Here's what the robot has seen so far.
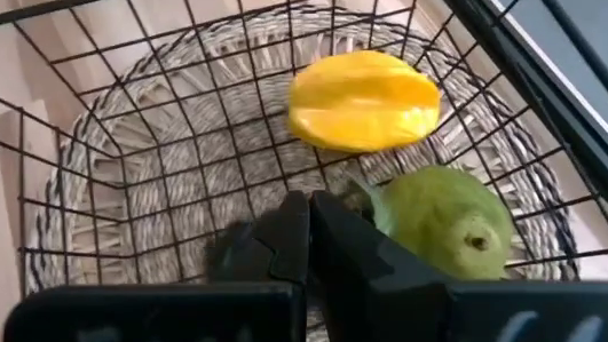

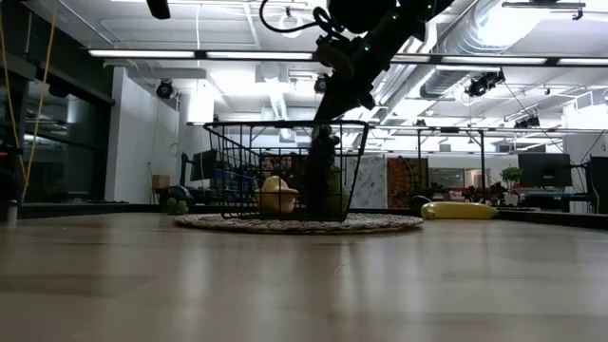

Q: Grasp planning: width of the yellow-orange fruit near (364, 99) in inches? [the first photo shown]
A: 2.6 in
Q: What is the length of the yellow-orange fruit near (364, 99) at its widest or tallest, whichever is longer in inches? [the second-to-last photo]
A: 3.8 in
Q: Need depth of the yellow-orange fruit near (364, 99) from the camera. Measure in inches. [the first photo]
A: 9.3 in
